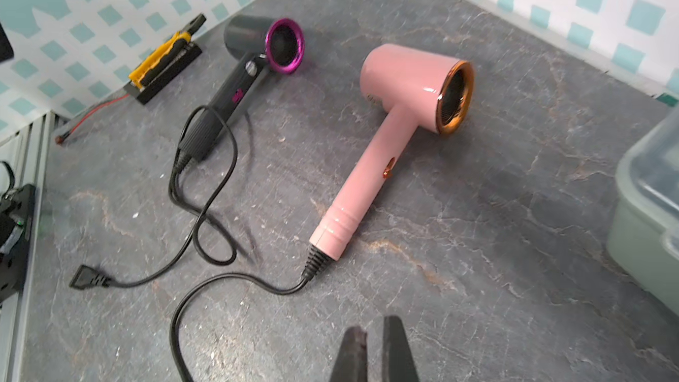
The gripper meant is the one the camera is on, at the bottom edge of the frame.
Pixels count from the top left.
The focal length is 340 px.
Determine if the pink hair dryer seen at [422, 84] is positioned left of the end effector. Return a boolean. false
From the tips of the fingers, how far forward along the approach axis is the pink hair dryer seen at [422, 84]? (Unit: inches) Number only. 10.9
